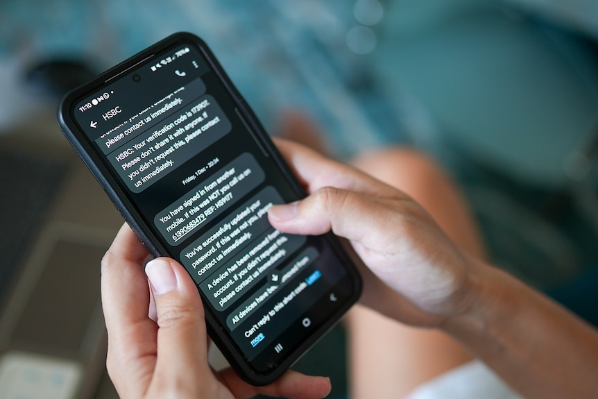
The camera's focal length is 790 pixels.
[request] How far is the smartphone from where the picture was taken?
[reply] 33.5 centimeters
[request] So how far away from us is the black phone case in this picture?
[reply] 31.8 centimeters
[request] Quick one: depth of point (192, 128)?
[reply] 33.3 centimeters
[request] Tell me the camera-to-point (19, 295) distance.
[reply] 34.7 centimeters
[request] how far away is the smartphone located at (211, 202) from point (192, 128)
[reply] 3.2 centimeters
